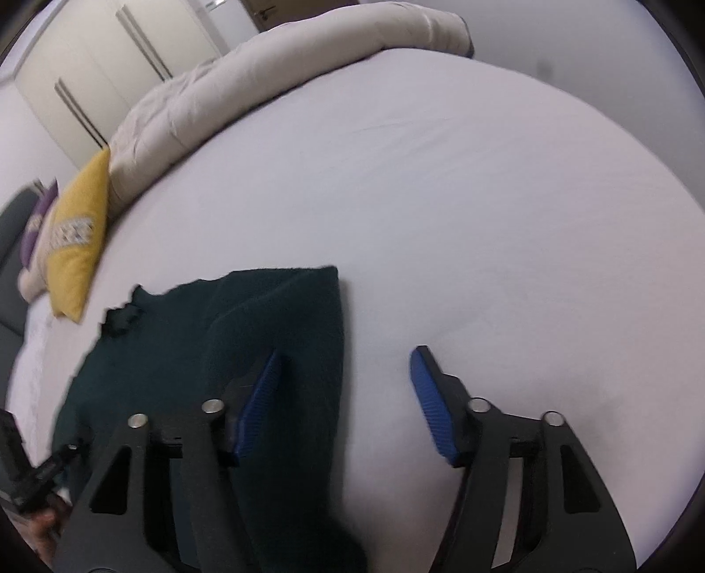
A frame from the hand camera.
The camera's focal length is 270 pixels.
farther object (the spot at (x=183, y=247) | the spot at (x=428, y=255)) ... spot at (x=183, y=247)
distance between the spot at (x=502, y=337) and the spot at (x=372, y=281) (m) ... 0.082
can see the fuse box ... N
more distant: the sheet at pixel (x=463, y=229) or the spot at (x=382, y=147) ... spot at (x=382, y=147)
